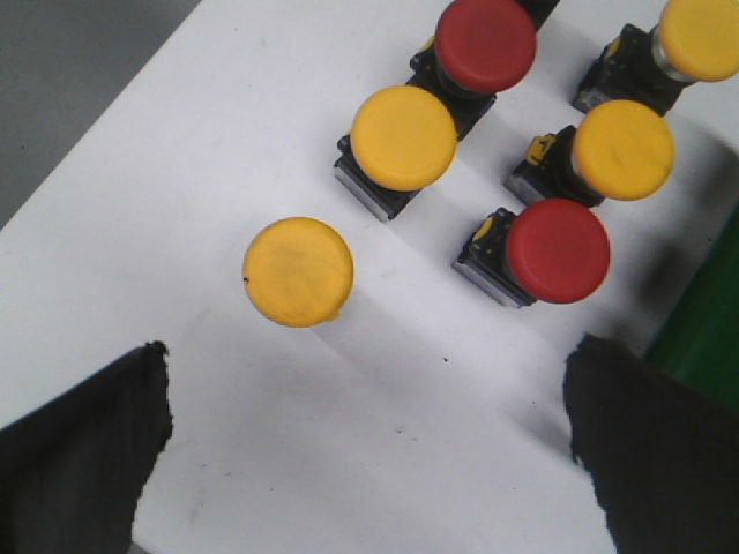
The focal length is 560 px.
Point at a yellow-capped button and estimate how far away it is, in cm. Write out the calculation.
Position in the image: (625, 147)
Endpoints: (573, 150), (673, 150)
Apparent span = 673 - 573 = 100 px
True span ~ 3.7 cm
Distance = focal length * true span / apparent span = 560 * 3.7 / 100 = 20.7 cm
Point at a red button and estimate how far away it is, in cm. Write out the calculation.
Position in the image: (486, 37)
Endpoints: (434, 46), (535, 46)
Apparent span = 535 - 434 = 101 px
True span ~ 3.7 cm
Distance = focal length * true span / apparent span = 560 * 3.7 / 101 = 20.5 cm
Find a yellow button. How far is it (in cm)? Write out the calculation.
Position in the image: (404, 132)
Endpoints: (366, 101), (440, 175)
Apparent span = sqrt((440 - 366)**2 + (175 - 101)**2) = 105 px
True span ~ 3.7 cm
Distance = focal length * true span / apparent span = 560 * 3.7 / 105 = 19.7 cm
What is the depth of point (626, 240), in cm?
28.5
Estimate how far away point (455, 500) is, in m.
0.264
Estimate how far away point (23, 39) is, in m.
1.014
